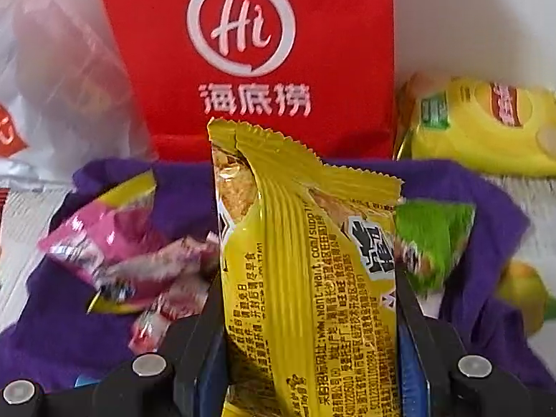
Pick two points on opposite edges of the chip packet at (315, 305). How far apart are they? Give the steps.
Actual span ≈ 3.6 cm
Edge pixels: (224, 309), (394, 302)
Apparent span = √((394 - 224)² + (309 - 302)²) = 170 px
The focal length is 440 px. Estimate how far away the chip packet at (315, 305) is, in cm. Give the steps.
Depth = focal length · actual span / apparent span = 440 · 3.6 / 170 = 9.3 cm
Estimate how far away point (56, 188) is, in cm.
42.8
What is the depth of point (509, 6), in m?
0.391
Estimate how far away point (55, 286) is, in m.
0.295
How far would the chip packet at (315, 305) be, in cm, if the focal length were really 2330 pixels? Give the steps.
Depth = focal length · actual span / apparent span = 2330 · 3.6 / 170 = 49.3 cm
